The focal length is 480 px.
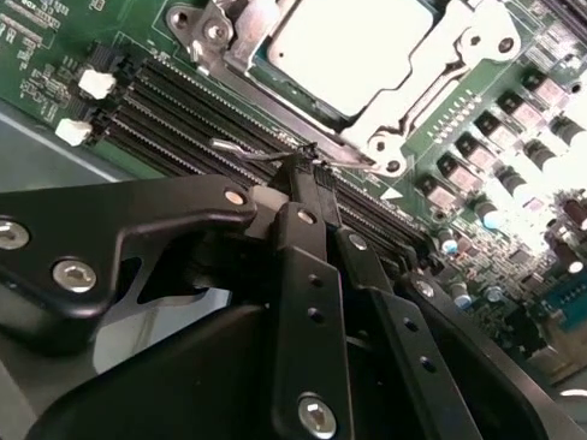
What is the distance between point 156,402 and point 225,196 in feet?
0.184

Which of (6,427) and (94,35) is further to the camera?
(94,35)

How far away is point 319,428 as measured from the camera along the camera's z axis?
6.3 centimetres

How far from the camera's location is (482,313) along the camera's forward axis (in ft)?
0.755

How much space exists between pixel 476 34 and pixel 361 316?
0.106m

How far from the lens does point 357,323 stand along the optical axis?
102mm

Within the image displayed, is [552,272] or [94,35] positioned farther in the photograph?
[552,272]

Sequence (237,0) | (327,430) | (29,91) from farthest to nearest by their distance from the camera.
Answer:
1. (29,91)
2. (237,0)
3. (327,430)

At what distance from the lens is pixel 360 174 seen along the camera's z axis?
188mm

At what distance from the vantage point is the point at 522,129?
176mm

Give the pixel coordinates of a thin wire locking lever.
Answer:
[265,156]

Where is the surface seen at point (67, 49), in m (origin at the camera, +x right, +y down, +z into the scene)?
(-0.078, -0.059, 0.159)

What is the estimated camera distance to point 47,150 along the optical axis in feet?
0.564

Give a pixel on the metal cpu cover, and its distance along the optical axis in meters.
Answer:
(414, 105), 0.167 meters

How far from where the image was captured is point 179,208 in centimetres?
9.8

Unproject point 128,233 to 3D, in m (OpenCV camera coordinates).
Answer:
(-0.030, 0.002, 0.084)

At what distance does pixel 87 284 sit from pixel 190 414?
24 mm

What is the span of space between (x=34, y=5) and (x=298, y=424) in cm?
15.9

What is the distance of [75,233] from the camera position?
0.077 metres
